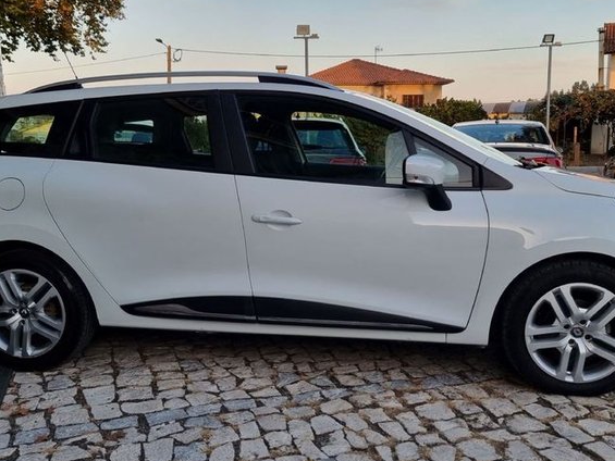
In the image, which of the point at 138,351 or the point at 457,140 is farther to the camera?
the point at 138,351

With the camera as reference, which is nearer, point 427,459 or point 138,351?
point 427,459

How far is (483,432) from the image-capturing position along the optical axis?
2754mm

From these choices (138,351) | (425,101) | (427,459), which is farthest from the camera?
(425,101)

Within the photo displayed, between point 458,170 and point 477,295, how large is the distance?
64 cm

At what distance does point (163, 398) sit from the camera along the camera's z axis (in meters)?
3.13

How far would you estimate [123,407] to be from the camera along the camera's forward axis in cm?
304

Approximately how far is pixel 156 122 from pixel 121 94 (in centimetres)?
28

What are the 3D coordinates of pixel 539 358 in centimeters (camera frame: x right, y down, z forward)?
(118, 65, 306)

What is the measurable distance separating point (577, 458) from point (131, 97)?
9.33 feet

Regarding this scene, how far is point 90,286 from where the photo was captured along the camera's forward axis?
3.33 meters

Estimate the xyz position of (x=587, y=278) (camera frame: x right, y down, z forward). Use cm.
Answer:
(136, 23, 292)

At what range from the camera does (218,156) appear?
3.20 m

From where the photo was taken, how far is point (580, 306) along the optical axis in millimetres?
2969

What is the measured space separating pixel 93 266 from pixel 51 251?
24 centimetres

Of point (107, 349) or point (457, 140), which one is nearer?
point (457, 140)

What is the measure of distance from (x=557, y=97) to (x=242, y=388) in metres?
29.4

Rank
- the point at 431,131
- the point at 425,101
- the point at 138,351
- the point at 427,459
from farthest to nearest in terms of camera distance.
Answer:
the point at 425,101, the point at 138,351, the point at 431,131, the point at 427,459

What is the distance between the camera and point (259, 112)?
129 inches

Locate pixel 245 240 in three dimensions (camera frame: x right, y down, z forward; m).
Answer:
(-0.32, 0.05, 3.13)

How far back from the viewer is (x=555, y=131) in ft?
85.1

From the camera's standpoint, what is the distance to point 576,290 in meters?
2.96

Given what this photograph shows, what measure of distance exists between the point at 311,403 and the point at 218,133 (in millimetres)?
1497
